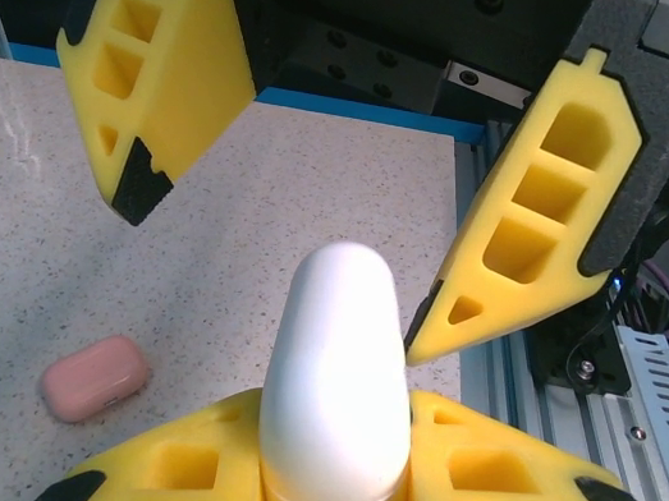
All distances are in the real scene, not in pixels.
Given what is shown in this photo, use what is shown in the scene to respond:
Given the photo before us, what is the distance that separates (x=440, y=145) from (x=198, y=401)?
16.67 inches

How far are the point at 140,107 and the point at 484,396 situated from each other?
32.5 cm

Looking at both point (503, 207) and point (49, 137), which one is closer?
point (503, 207)

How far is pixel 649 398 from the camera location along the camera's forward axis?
1.191 ft

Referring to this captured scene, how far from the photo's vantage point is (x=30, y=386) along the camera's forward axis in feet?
1.056

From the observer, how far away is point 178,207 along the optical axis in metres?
0.469

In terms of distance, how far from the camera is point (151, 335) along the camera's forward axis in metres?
0.361

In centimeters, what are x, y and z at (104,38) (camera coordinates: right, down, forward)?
(-4.8, -4.4, 10.2)

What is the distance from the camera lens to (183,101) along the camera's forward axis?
0.373 ft

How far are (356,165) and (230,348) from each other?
274mm

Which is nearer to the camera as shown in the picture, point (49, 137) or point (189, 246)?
point (189, 246)

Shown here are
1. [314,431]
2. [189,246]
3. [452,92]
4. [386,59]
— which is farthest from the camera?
[452,92]

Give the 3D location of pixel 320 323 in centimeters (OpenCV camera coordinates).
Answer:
(-0.2, 1.1, 7.8)

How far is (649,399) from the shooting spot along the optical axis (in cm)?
36.2

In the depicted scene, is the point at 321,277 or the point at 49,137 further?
the point at 49,137

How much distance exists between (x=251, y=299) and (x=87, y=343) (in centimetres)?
12.1

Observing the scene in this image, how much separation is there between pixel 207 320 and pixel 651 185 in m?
0.334

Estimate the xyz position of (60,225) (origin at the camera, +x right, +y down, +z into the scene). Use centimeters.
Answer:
(-24.2, -2.2, 43.5)

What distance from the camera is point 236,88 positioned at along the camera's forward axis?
13.7 centimetres

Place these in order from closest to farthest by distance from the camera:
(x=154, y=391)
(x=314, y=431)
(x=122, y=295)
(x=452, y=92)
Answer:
(x=314, y=431) → (x=154, y=391) → (x=122, y=295) → (x=452, y=92)

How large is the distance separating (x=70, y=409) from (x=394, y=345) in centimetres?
28.7

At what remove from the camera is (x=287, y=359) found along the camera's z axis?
0.236ft

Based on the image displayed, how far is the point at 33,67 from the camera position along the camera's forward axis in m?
0.653
